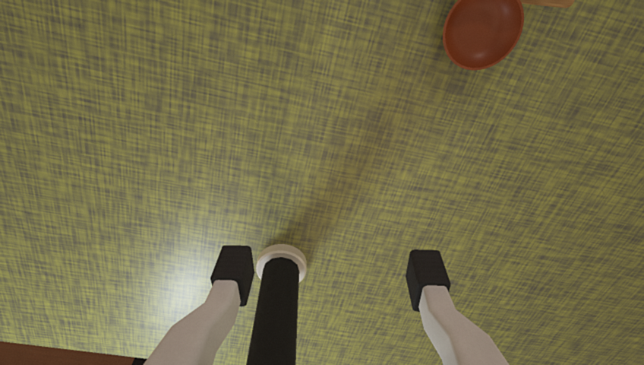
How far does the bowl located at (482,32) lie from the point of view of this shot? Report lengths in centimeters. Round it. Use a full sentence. The bowl located at (482,32) is at a depth of 47 centimetres.
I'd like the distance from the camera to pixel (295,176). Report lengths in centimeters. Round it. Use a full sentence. Pixel (295,176) has a depth from the camera of 58 centimetres.
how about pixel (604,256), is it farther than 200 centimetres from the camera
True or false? False
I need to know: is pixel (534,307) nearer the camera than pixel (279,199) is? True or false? False
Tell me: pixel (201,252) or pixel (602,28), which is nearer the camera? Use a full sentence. Between pixel (201,252) and pixel (602,28), the lens is nearest to pixel (602,28).
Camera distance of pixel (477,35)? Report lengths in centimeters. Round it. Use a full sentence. The z-distance from the camera to pixel (477,35) is 47 centimetres.
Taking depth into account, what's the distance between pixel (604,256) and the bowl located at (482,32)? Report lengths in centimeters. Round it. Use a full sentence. Measured in 3D, the distance from pixel (604,256) to the bowl located at (482,32) is 50 centimetres.
